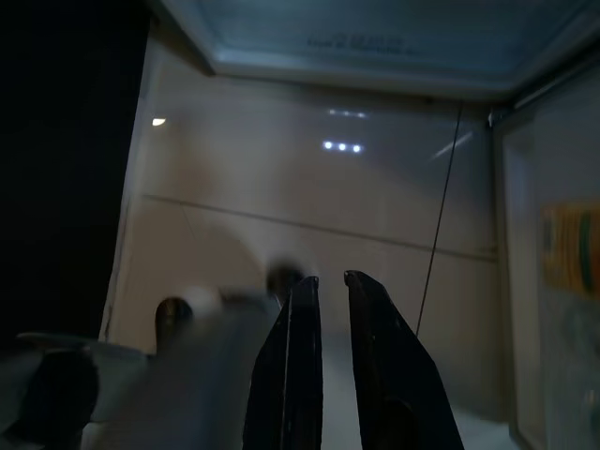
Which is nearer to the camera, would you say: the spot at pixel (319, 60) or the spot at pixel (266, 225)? the spot at pixel (319, 60)
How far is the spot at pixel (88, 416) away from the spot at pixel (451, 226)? roughly 558 mm
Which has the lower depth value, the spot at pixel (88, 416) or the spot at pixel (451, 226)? the spot at pixel (88, 416)
